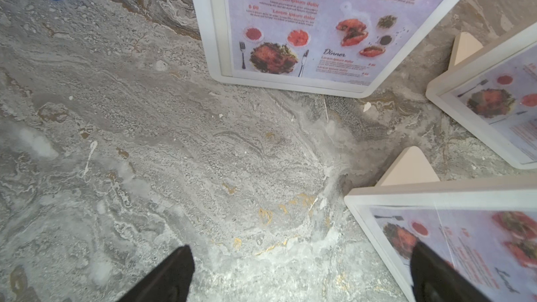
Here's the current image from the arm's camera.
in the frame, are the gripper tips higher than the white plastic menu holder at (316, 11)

no

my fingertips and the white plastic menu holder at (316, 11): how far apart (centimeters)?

approx. 13.3 centimeters

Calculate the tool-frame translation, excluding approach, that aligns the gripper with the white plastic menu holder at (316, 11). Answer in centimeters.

1.0 centimeters right, then 8.5 centimeters up

